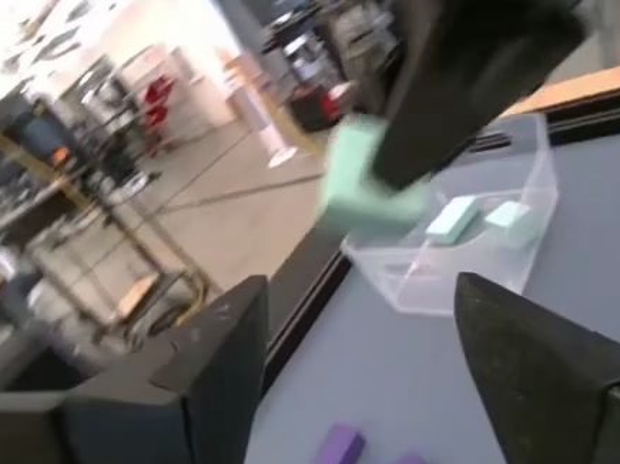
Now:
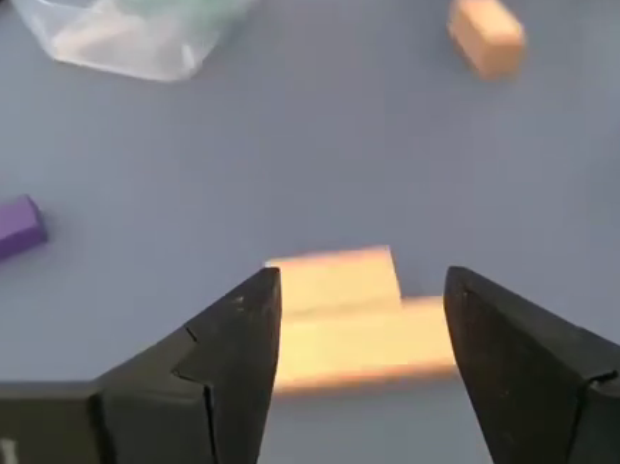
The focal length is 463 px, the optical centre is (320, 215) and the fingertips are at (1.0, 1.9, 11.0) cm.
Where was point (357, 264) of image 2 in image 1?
out of view
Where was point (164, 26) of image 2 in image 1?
[482, 264]
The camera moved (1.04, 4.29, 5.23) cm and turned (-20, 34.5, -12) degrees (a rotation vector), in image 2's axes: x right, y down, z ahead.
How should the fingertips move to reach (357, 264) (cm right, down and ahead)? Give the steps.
Same point in image 1: out of view, so can't triangulate
Depth by eye ≈ 22.2 cm
Right of the camera = (x - centre x) × depth / focal length = (357 - 320) × 22.2 / 463 = 1.8 cm
Down from the camera = (y - centre y) × depth / focal length = (264 - 215) × 22.2 / 463 = 2.3 cm
Offset = (right, down, depth) - fingertips = (1.8, 2.3, 22.2) - (1.0, 1.9, 11.0) = (0.8, 0.4, 11.2) cm
Between the fingers? no
